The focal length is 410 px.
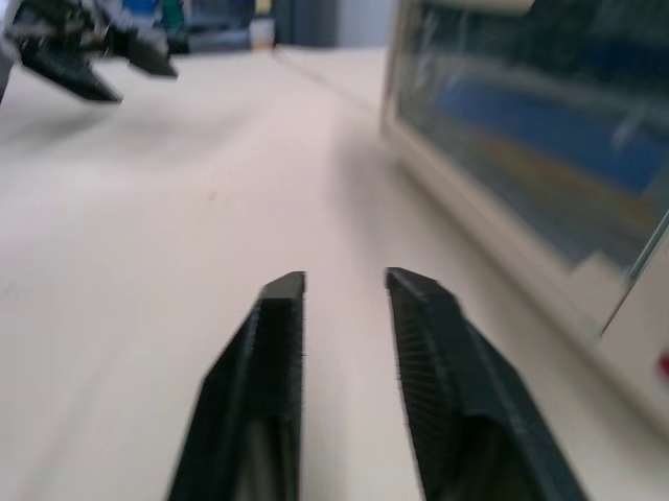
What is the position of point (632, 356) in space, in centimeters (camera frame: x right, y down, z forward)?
(11.3, 4.0, 15.2)

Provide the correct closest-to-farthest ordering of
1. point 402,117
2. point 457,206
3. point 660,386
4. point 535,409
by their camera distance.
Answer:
point 535,409, point 660,386, point 457,206, point 402,117

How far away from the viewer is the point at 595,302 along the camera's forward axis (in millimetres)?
167

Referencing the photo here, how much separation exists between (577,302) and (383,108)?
234 mm

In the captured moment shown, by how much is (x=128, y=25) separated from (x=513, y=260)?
14.42 inches

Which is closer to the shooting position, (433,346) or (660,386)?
(433,346)

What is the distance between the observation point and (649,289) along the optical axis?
0.462 feet

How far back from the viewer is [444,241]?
0.866ft

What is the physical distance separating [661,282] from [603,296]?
0.089 ft

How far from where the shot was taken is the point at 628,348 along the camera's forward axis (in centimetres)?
15.3

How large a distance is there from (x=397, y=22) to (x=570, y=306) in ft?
0.808

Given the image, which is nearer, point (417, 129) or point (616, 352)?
point (616, 352)

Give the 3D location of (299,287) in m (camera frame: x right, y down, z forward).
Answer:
(-0.006, 0.008, 0.085)

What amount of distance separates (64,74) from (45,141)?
0.066 m

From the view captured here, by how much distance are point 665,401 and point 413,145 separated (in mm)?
222

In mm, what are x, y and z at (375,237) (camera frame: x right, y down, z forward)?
(31, -8, 269)

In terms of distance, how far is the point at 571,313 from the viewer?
0.585 ft

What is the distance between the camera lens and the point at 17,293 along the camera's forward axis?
0.719ft

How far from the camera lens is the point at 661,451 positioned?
6.02 inches

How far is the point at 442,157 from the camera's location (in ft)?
0.927

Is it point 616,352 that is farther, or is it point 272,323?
point 616,352

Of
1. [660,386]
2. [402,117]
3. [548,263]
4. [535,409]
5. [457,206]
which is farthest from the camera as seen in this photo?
[402,117]

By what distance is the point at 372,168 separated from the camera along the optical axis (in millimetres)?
354
